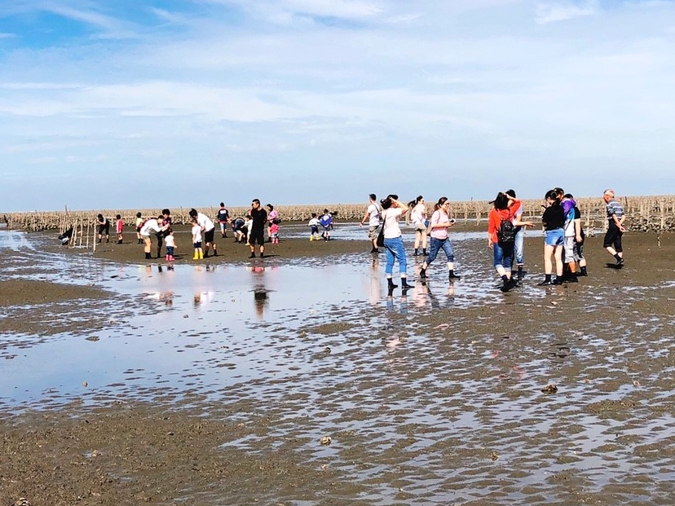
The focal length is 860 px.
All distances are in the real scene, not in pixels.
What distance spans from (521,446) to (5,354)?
9801 mm

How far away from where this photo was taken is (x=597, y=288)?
20.4 metres

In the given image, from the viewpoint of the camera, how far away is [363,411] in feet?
31.6

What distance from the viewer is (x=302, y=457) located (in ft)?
26.2

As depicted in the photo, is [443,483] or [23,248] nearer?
[443,483]

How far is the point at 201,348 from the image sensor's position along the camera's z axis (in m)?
14.3

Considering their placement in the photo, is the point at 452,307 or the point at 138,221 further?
the point at 138,221

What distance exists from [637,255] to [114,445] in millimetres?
25571

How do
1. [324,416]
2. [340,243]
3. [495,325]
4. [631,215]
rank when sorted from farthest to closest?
[631,215]
[340,243]
[495,325]
[324,416]

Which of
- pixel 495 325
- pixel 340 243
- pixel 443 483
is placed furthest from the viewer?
pixel 340 243

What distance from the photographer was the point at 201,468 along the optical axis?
7.83 m

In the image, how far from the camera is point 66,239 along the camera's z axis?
52.4 meters

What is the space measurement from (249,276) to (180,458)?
1957 cm

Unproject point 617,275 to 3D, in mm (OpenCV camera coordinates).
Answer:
(7734, 611, 23472)

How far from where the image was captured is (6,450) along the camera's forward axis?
8729mm

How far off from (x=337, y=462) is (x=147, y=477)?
1.66 m

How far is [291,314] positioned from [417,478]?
10.8 meters

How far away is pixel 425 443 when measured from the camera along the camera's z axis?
8206 millimetres

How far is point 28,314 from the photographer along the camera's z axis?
19.8 meters

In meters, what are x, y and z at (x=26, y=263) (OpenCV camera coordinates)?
(-13.19, 0.43, 37.17)

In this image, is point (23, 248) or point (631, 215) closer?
point (23, 248)

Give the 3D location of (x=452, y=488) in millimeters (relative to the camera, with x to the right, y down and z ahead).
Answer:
(922, 1874, 6890)

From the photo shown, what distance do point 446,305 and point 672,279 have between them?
757 cm
